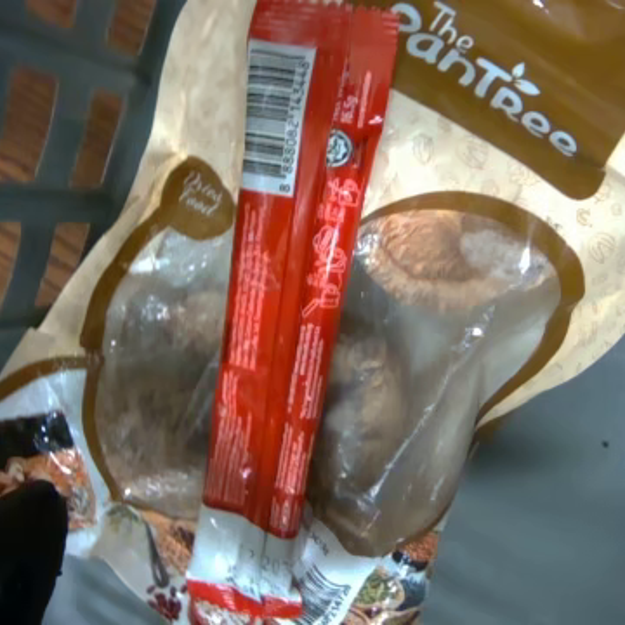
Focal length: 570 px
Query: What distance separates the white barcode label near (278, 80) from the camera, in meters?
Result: 0.121 meters.
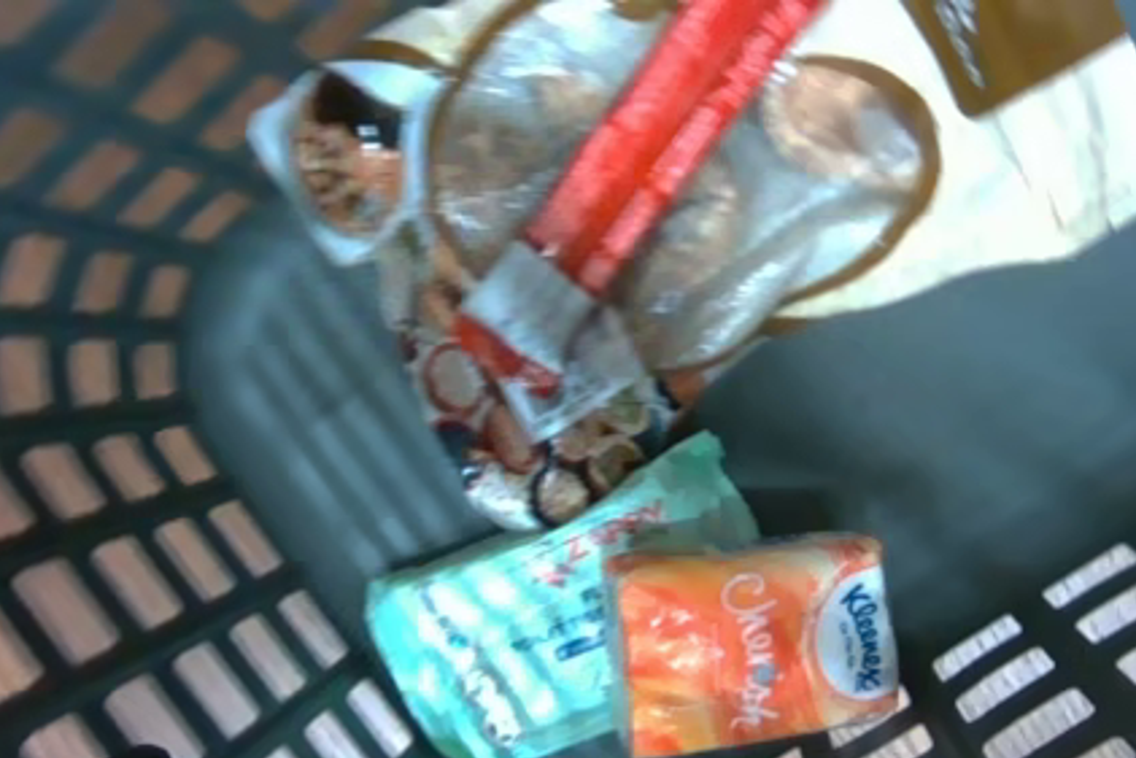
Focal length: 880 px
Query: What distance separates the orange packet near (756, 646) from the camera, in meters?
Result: 0.228 meters.
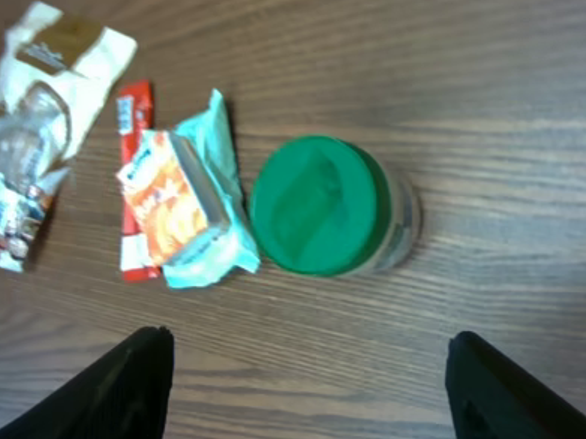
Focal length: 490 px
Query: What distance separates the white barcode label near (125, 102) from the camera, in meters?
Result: 0.397 meters.
